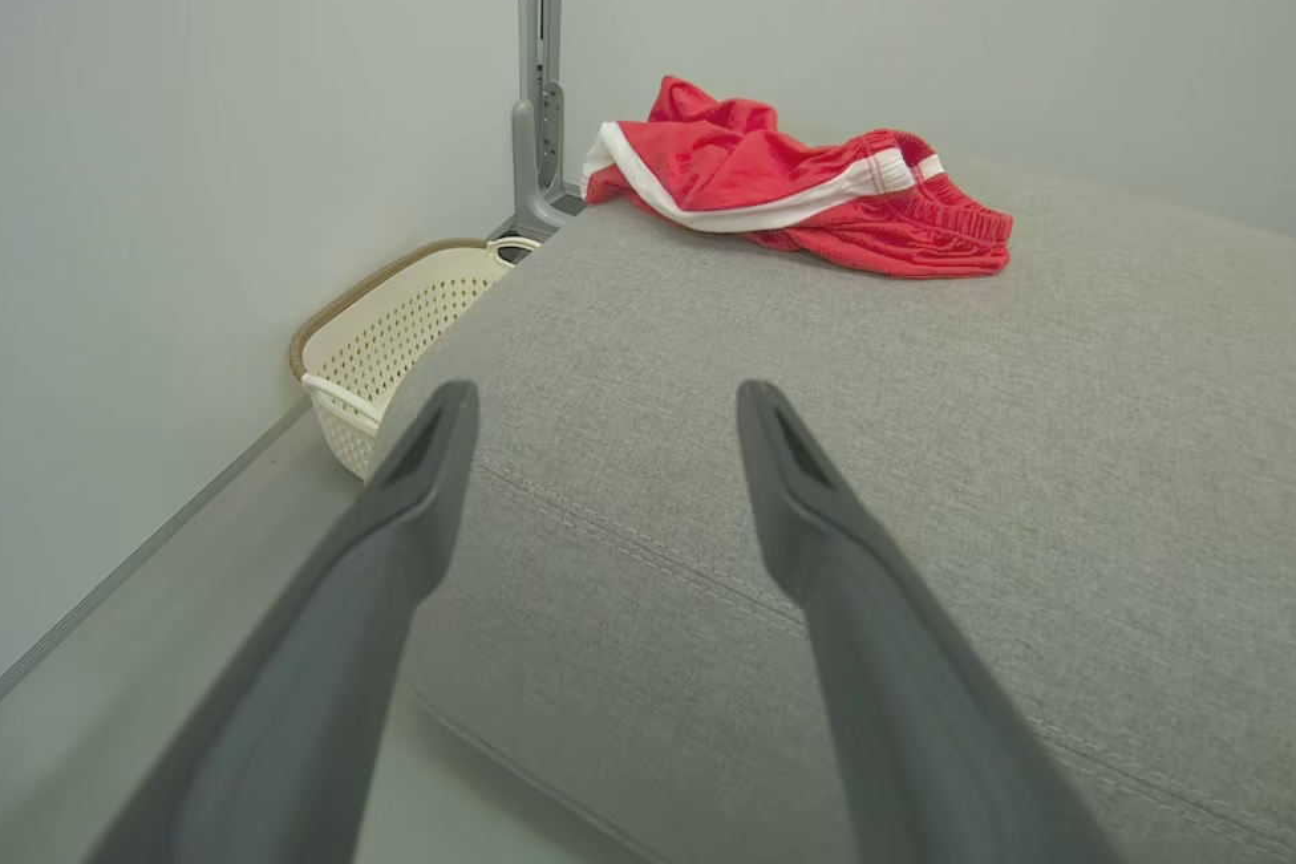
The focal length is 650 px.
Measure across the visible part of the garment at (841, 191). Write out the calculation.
Real size ≈ 26.1 cm
Opposite edges: (598, 134), (1009, 231)
Size in the image = √((1009 − 598)² + (231 − 134)²) = 422 px
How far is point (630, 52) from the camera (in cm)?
93.4
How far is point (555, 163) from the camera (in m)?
1.093
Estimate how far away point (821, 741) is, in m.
0.238
